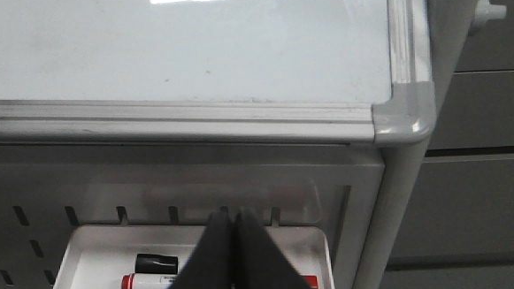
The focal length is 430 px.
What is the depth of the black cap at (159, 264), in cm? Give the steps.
True span ≈ 3.3 cm
Endpoints: (135, 263), (178, 265)
Apparent span = sqrt((178 - 135)^2 + (265 - 263)^2) = 43 px
Distance = focal length * true span / apparent span = 430 * 3.3 / 43 = 33.0 cm
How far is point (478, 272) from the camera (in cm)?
107.4
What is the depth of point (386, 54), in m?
0.230
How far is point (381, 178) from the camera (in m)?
0.293
